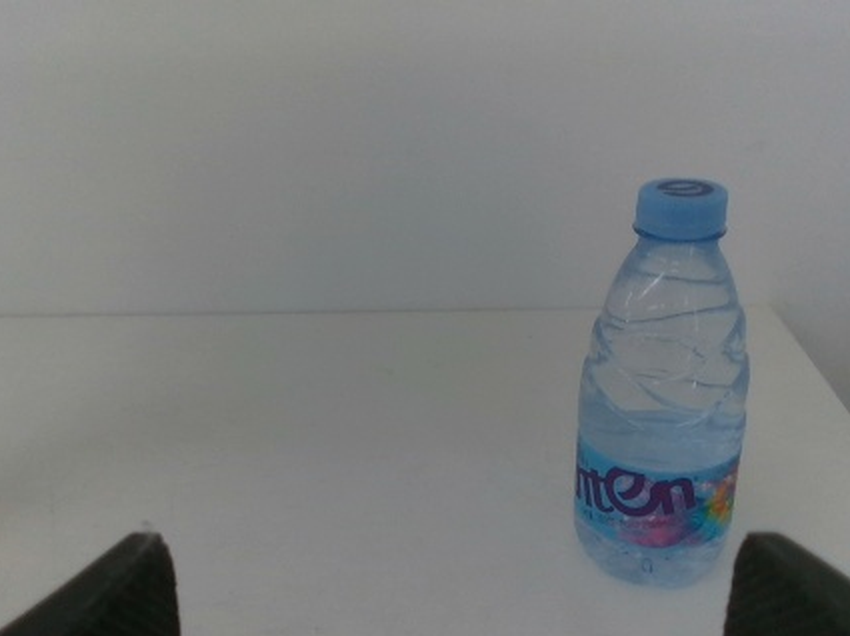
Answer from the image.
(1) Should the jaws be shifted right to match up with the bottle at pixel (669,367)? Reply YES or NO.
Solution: YES
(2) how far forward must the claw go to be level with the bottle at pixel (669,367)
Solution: 21.1 centimetres
